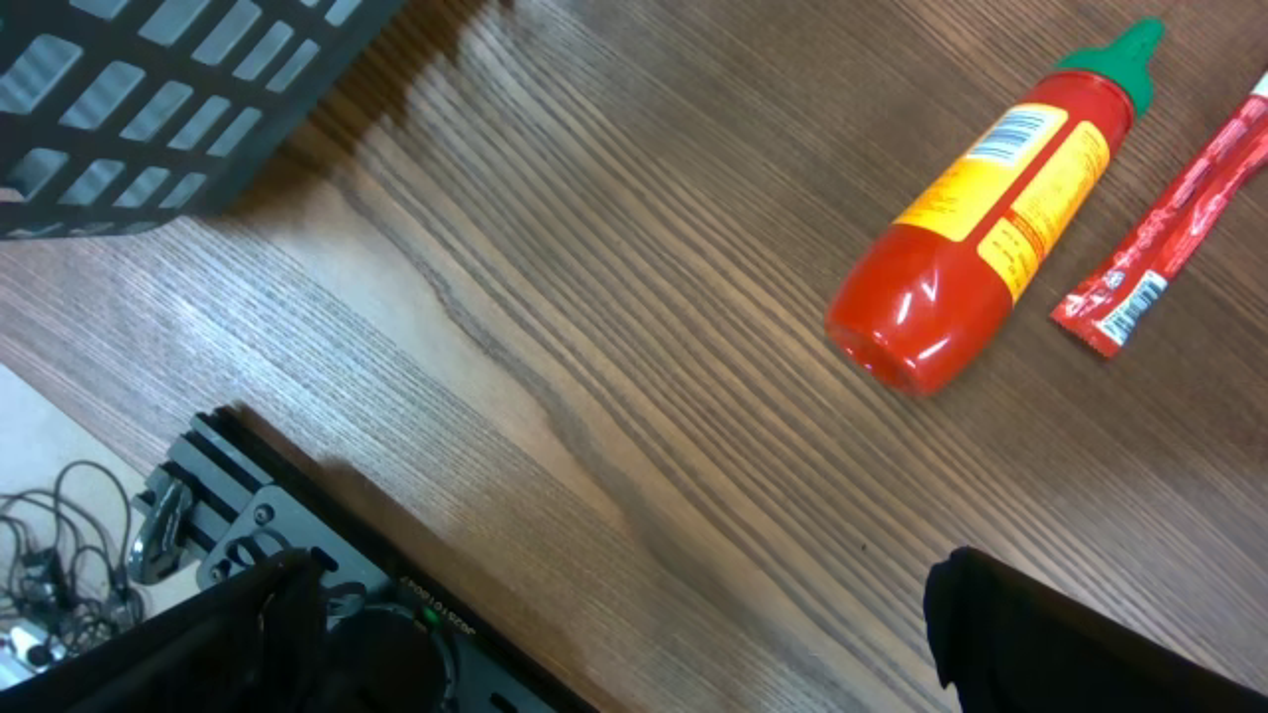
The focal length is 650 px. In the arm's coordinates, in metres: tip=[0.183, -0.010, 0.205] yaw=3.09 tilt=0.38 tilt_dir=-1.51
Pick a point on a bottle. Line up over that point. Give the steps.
Bottle: pixel (932, 290)
Where the gripper would land: (652, 390)
Offset right in the picture ≈ 0.110 m
Offset up in the picture ≈ 0.049 m
Picture right, in the arm's axes = (cos(yaw), sin(yaw)) = (cos(3.09), sin(3.09)) = (-0.999, 0.052)
Picture up, in the arm's axes = (-sin(yaw), cos(yaw)) = (-0.052, -0.999)
Move = offset right * picture right + offset up * picture up = 0.110 * (-0.999, 0.052) + 0.049 * (-0.052, -0.999) = (-0.112, -0.043) m
Target = tip + move = (0.183, -0.010) + (-0.112, -0.043) = (0.071, -0.053) m
Distance to move = sqrt((-0.112)^2 + (-0.043)^2) = 0.120 m
Lined up before moving (within 0.02 m)? 0.120 >= 0.02, so no
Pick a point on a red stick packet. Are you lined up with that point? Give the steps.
Red stick packet: pixel (1112, 298)
Where the gripper would land: (652, 390)
Offset right in the picture ≈ 0.208 m
Offset up in the picture ≈ 0.048 m
Picture right, in the arm's axes = (cos(yaw), sin(yaw)) = (cos(3.09), sin(3.09)) = (-0.999, 0.052)
Picture up, in the arm's axes = (-sin(yaw), cos(yaw)) = (-0.052, -0.999)
Move = offset right * picture right + offset up * picture up = 0.208 * (-0.999, 0.052) + 0.048 * (-0.052, -0.999) = (-0.210, -0.037) m
Target = tip + move = (0.183, -0.010) + (-0.210, -0.037) = (-0.027, -0.047) m
Distance to move = sqrt((-0.210)^2 + (-0.037)^2) = 0.213 m
Lined up (within 0.02 m)? 0.213 >= 0.02, so no
